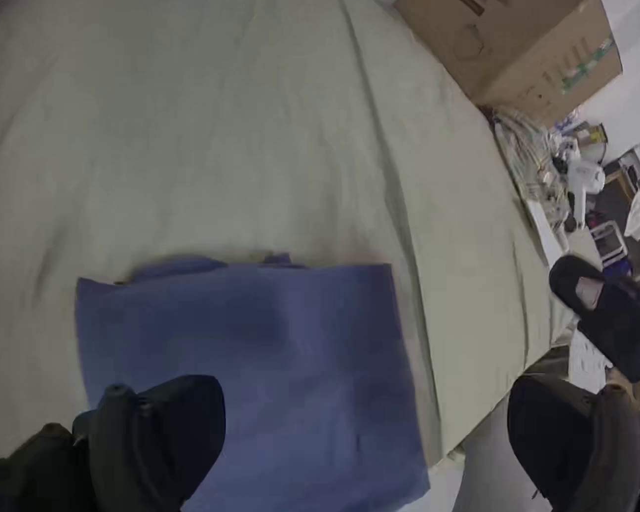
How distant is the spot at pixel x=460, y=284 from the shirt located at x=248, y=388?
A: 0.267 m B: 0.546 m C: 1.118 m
A
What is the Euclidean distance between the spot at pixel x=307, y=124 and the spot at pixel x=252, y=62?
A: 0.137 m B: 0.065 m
A
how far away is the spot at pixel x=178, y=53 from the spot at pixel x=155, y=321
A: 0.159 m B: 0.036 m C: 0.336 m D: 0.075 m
C
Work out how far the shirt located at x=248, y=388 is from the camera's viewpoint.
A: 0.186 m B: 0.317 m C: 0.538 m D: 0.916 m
A
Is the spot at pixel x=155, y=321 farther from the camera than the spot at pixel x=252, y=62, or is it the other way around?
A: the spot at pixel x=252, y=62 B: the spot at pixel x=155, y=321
A
